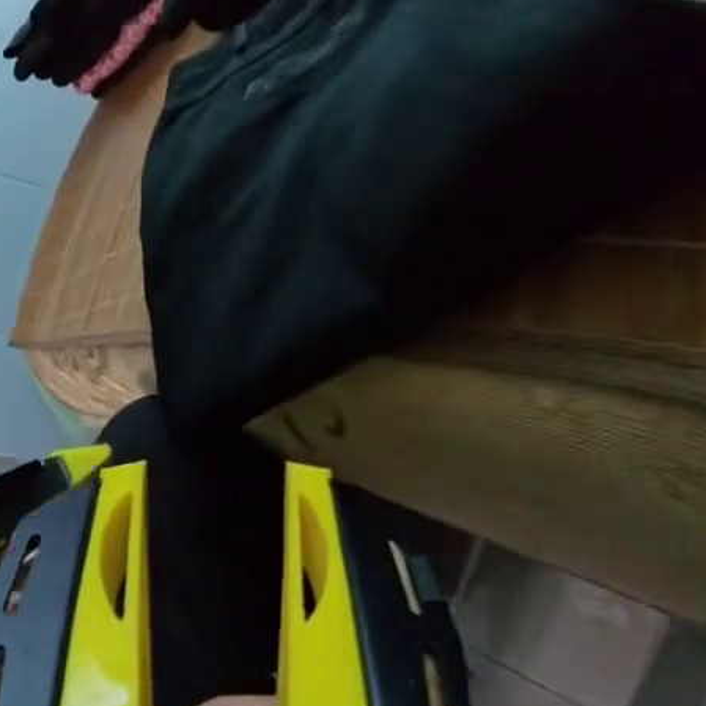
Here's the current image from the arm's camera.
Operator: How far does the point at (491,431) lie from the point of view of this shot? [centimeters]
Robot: 17.8 cm.
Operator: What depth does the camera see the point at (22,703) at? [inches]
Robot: 1.5 in.
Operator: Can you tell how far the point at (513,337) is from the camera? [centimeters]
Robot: 15.7 cm.
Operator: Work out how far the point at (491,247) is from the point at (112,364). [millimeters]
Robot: 432 mm.
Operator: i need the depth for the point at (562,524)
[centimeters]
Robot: 18.1 cm.
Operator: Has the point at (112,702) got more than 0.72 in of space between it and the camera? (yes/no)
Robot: Yes.
